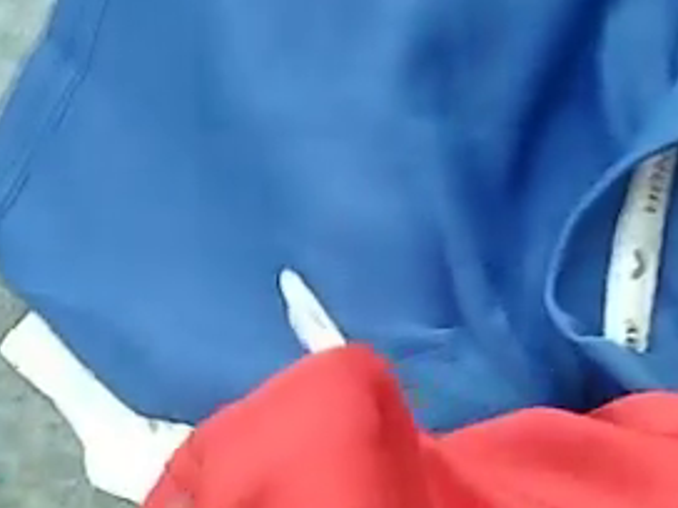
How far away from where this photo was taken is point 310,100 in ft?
0.67

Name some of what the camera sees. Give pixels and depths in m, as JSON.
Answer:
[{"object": "blue shirt", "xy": [444, 95], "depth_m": 0.203}]

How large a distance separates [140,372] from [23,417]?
0.05 metres

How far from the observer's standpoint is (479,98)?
0.675 ft

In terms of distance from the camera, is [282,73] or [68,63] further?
[68,63]

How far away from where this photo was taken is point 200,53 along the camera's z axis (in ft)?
0.70

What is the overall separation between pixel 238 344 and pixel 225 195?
2.8 centimetres

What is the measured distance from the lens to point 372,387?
145mm

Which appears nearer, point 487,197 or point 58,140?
point 487,197

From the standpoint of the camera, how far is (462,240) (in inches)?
7.87

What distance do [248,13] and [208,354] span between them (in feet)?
0.20

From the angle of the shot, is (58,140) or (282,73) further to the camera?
(58,140)

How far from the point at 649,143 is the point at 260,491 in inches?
4.26

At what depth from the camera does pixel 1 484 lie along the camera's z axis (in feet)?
0.79

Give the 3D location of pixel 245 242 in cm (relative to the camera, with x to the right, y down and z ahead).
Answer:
(-1.7, -0.2, 20.3)

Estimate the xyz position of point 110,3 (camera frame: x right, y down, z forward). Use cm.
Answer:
(-4.5, -4.9, 22.4)

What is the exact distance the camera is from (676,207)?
21.3cm

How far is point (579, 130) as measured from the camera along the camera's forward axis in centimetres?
21.7
